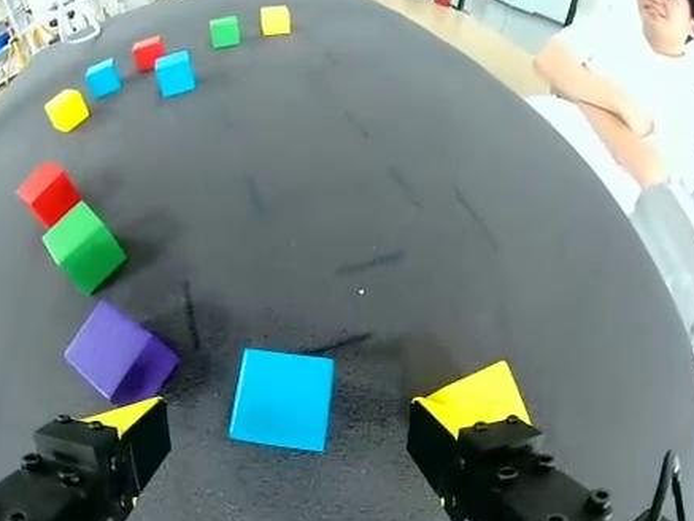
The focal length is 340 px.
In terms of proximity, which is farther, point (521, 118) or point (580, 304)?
point (521, 118)

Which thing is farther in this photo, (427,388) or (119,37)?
(119,37)

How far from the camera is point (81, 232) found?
11.8 centimetres

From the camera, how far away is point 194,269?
0.489 ft

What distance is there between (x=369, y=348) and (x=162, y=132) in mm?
205

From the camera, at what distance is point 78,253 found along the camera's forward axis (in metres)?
0.12

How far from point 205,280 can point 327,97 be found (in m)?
0.17

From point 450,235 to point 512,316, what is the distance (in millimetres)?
54

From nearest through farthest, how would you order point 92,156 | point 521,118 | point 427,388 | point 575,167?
point 427,388 → point 92,156 → point 575,167 → point 521,118

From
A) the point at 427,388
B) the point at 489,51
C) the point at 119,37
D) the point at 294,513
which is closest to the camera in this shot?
the point at 294,513

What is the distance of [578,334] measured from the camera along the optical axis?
0.504ft

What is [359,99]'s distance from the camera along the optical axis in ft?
0.80

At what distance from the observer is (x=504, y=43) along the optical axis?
271.7cm

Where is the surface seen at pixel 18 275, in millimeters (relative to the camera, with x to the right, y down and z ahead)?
(-200, 5, 132)

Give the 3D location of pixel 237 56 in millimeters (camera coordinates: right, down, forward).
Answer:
(-102, -210, 282)

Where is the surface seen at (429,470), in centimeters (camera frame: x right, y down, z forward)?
(2.8, 6.4, 8.7)

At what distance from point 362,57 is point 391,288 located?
0.841 ft

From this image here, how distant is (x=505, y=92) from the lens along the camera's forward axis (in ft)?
0.97

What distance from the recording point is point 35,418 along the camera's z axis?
9.4cm

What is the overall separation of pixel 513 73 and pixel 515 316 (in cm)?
290.3

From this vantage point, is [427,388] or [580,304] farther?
[580,304]

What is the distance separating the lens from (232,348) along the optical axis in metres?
0.13

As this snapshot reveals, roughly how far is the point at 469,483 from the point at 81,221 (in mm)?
181
